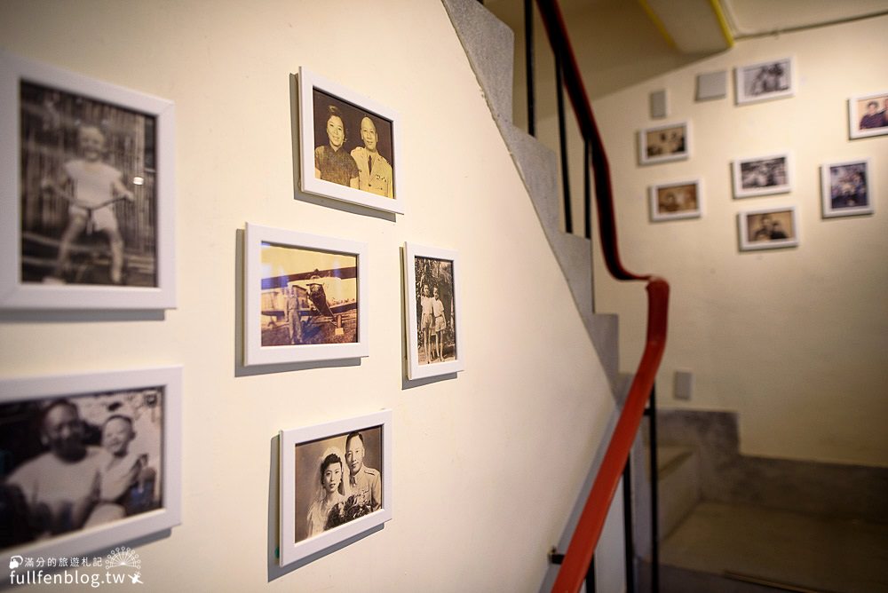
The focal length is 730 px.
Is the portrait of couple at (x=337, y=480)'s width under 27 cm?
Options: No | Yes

Yes

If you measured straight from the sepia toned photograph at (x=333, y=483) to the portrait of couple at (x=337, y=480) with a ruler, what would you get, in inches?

0.4 in.

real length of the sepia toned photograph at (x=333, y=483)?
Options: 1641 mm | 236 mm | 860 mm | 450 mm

236 mm

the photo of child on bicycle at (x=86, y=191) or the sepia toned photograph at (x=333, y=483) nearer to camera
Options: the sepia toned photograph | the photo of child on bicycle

the photo of child on bicycle

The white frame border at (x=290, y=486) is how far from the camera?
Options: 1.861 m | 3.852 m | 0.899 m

0.899 m

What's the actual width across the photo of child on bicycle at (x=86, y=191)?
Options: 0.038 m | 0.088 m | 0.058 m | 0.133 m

0.133 m

